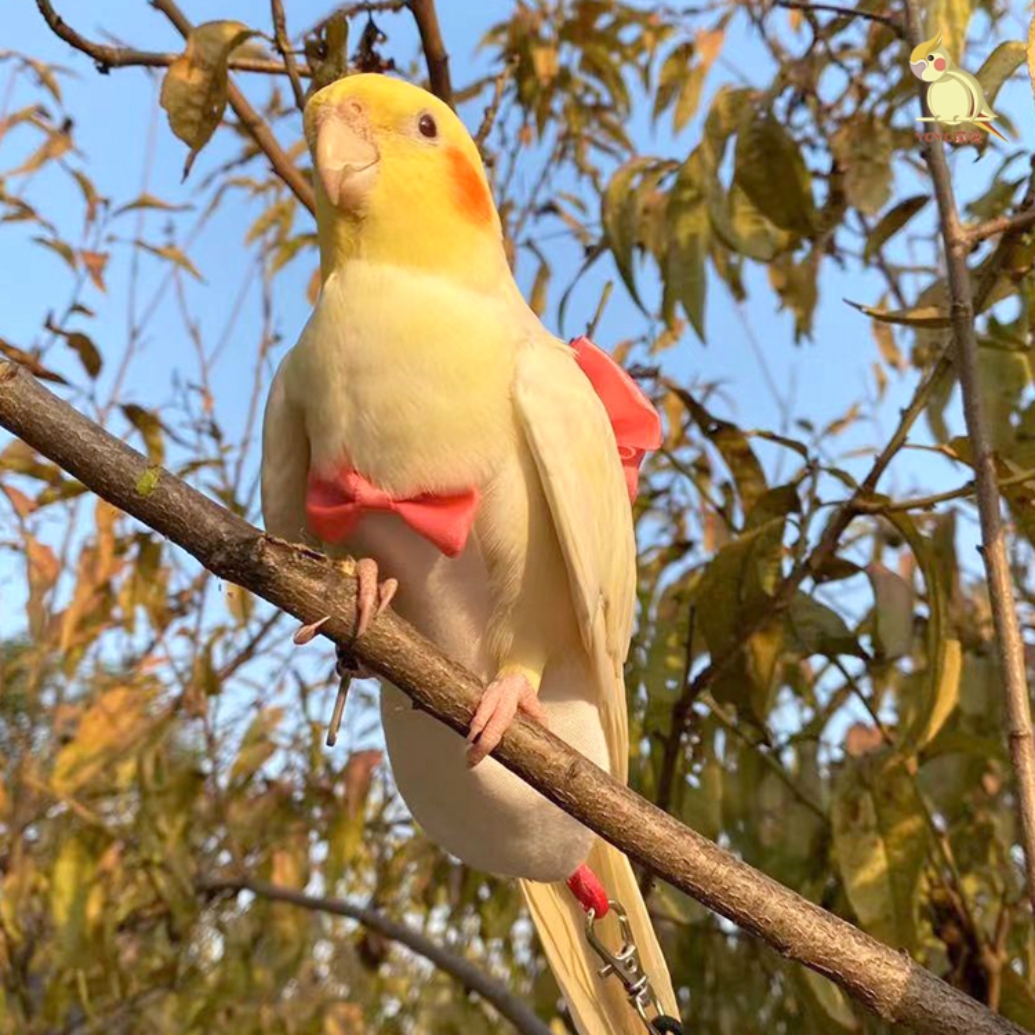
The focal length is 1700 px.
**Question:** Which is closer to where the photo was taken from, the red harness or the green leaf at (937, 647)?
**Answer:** The red harness is the nearer one.

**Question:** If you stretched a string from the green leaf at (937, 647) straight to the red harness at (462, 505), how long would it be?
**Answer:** 14.9cm

